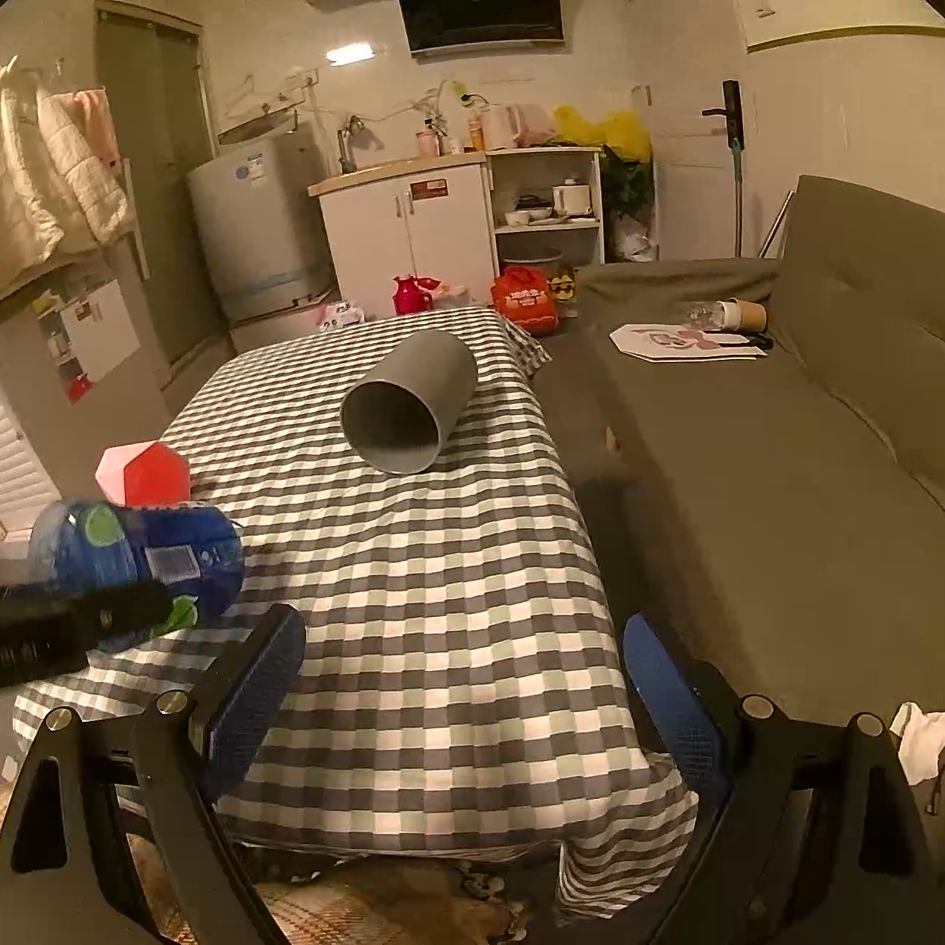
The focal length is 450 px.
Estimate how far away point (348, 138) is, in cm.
168.0
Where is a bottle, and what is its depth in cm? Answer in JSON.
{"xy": [85, 546], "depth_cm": 12.5}
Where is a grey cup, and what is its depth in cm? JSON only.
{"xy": [400, 415], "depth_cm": 33.5}
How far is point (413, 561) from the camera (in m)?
0.241
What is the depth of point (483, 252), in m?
1.747
